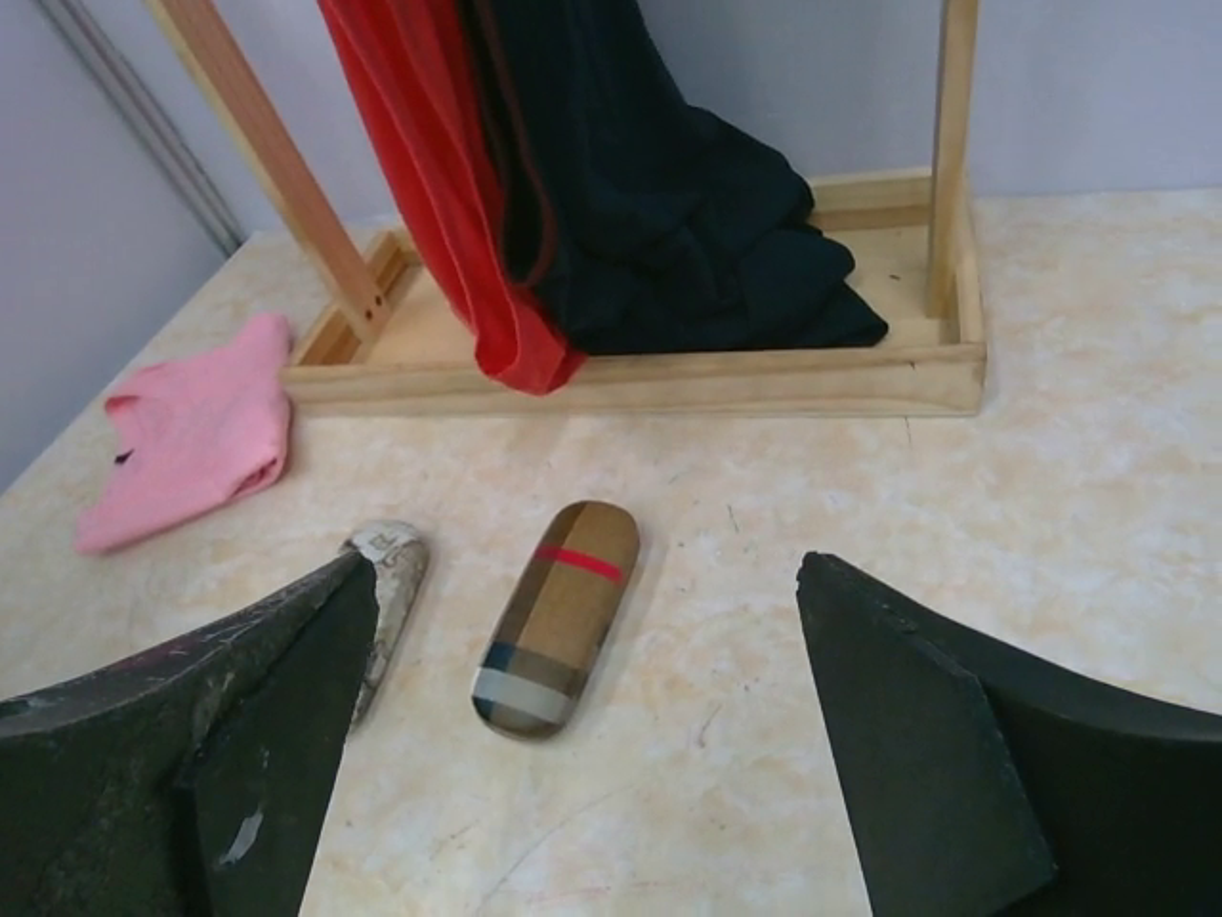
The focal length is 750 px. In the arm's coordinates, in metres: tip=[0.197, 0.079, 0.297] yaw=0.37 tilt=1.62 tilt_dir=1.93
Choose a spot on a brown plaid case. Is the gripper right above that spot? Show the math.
Brown plaid case: at (566, 597)
Where the gripper would land: (745, 907)
Gap right in the picture ≈ -0.083 m
Gap up in the picture ≈ 0.162 m
Picture right, in the arm's axes = (cos(yaw), sin(yaw)) = (cos(0.37), sin(0.37)) = (0.932, 0.362)
Picture up, in the arm's axes = (-sin(yaw), cos(yaw)) = (-0.362, 0.932)
Move = gap right × picture right + gap up × picture up = -0.083 × (0.932, 0.362) + 0.162 × (-0.362, 0.932) = (-0.136, 0.121) m
New position = tip + move = (0.197, 0.079) + (-0.136, 0.121) = (0.061, 0.200) m
Length of the move = √((-0.136)² + 0.121²) = 0.182 m
Lined up (within 0.02 m)? 0.182 ≥ 0.02, so no
